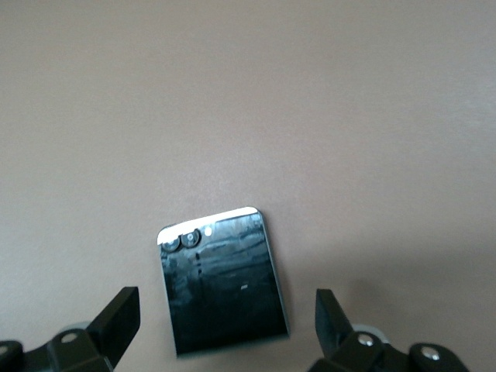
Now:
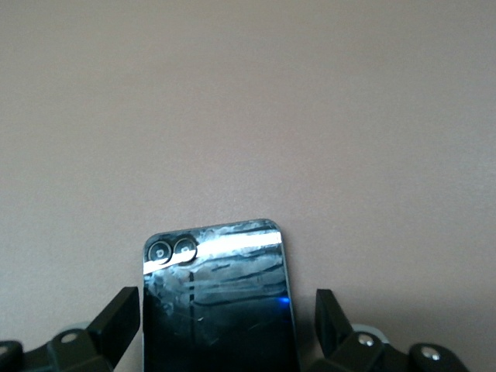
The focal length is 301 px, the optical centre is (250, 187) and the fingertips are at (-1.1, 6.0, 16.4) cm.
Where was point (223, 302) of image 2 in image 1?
[223, 272]
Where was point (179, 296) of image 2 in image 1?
[190, 271]
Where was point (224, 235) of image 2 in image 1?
[218, 222]
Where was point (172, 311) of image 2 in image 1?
[186, 282]
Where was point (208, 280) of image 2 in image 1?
[211, 258]
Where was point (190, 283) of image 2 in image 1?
[197, 261]
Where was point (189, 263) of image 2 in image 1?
[195, 246]
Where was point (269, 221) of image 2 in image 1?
[252, 207]
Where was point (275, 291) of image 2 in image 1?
[261, 260]
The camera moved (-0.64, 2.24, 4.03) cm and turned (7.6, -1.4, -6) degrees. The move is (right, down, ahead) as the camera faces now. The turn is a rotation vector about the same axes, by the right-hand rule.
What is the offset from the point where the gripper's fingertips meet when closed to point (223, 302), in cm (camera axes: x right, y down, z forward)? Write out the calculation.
Same point in image 1: (223, 272)
Lens distortion: small
Without the rotation = (223, 272) rotated by (-7.6, 1.4, 6) degrees = (218, 314)
Parallax in y = 314 - 302 = 12 px
Pixels from centre = 314 - 187 = 127 px
Depth = (focal length × move down - pixels from centre × move ahead) / parallax = (301 × 2.24 - 127 × 4.03) / 12 = (674.24 - 511.81) / 12 = 162.43 / 12 = 13.5 cm
Right of the camera = (x - centre x) × depth / focal length = (223 - 250) × 13.5 / 301 = -1.2 cm
Down from the camera = (y - centre y) × depth / focal length = (302 - 187) × 13.5 / 301 = 5.2 cm
Offset = (right, down, depth) - fingertips = (-1.2, 5.2, 13.5) - (-1.1, 6.0, 16.4) = (-0.1, -0.8, -2.9) cm
Between the fingers? maybe
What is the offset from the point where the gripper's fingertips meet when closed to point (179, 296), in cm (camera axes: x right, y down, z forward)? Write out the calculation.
Same point in image 1: (190, 271)
Lens distortion: small
Without the rotation = (190, 271) rotated by (-7.6, 1.4, 6) degrees = (184, 309)
Parallax in y = 309 - 296 = 13 px
Pixels from centre = 309 - 187 = 122 px
Depth = (focal length × move down - pixels from centre × move ahead) / parallax = (301 × 2.24 - 122 × 4.03) / 13 = (674.24 - 491.66) / 13 = 182.58 / 13 = 14.0 cm
Right of the camera = (x - centre x) × depth / focal length = (179 - 250) × 14.0 / 301 = -3.3 cm
Down from the camera = (y - centre y) × depth / focal length = (296 - 187) × 14.0 / 301 = 5.1 cm
Offset = (right, down, depth) - fingertips = (-3.3, 5.1, 14.0) - (-1.1, 6.0, 16.4) = (-2.2, -0.9, -2.4) cm
Between the fingers? maybe
